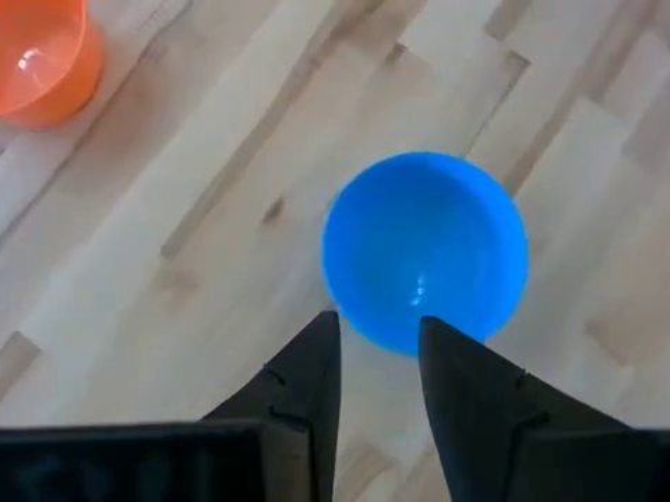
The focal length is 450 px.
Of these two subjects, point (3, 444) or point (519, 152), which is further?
point (519, 152)

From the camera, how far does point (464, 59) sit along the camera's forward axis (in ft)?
1.070

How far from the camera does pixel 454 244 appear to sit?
1.005ft

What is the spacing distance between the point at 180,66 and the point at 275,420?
32.5 cm

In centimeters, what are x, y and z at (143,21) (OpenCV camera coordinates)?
(-14.0, -16.7, 33.1)

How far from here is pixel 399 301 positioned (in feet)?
0.991

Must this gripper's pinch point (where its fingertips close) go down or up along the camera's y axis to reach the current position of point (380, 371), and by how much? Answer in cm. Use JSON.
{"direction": "down", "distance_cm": 5.9}

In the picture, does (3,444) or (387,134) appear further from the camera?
(387,134)

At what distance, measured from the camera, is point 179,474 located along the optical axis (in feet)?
0.120

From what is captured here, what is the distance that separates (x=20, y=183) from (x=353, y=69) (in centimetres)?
24.7

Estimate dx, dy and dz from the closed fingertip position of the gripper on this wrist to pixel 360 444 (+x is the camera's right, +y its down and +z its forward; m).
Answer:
(0.005, 0.105, 0.181)

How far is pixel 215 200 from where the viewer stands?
31.3 cm

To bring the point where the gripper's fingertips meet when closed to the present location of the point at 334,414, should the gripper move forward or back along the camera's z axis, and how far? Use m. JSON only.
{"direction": "back", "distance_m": 0.019}

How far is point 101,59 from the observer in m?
0.318

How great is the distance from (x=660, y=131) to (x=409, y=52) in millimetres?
189

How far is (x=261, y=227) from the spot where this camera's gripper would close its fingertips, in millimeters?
213

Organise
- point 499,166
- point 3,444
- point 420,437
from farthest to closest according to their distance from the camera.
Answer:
point 499,166 > point 420,437 > point 3,444

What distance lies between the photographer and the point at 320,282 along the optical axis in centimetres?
30.5

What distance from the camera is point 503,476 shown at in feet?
0.207

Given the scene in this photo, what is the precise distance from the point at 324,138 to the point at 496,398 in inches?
10.75

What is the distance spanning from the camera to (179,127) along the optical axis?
32.0 centimetres

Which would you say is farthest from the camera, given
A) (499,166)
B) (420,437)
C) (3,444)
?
(499,166)

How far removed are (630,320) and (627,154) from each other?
117mm

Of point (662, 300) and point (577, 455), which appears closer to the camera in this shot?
point (577, 455)

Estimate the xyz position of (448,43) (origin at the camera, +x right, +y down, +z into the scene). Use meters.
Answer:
(0.083, -0.151, 0.328)

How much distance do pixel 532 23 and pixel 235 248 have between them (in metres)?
0.271

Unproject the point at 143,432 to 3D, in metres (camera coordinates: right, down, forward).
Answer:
(-0.015, 0.015, 0.036)
